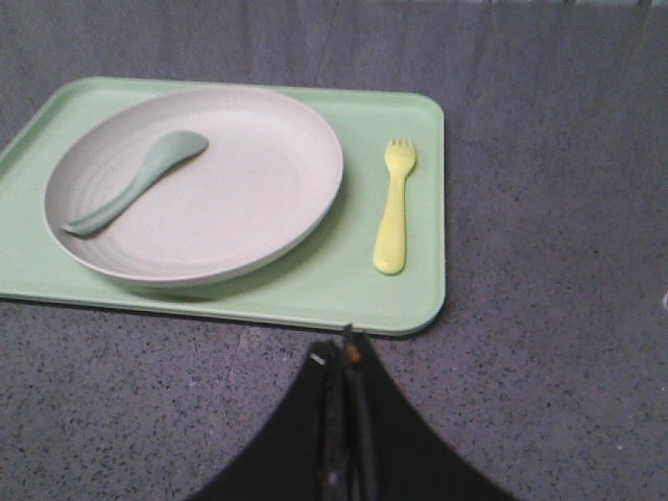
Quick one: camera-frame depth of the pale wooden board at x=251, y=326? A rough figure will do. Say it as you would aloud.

Can't see any pale wooden board

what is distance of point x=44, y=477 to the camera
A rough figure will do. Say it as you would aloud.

Twenty-seven centimetres

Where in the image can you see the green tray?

x=418, y=271

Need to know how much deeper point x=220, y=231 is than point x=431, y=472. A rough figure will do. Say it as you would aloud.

Thirty-two centimetres

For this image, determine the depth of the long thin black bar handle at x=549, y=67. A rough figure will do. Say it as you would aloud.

Not in view

